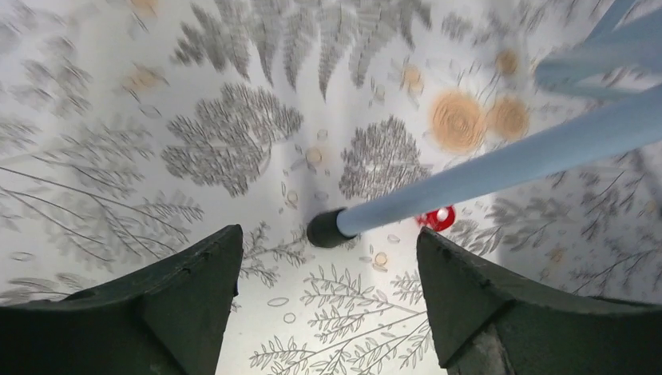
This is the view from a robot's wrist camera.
<question>what is distance between the spot at pixel (214, 145) and the spot at pixel (13, 153)
Use inches. Format: JSON</question>
<answer>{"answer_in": 3.6}</answer>
<question>Compared with the spot at pixel (467, 278), is the spot at pixel (233, 24) closer to the camera? Format: JSON</question>
<answer>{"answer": false}</answer>
<question>Distance of the spot at pixel (233, 24) relative to the spot at pixel (406, 82)? Use inches. Format: JSON</question>
<answer>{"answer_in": 4.2}</answer>
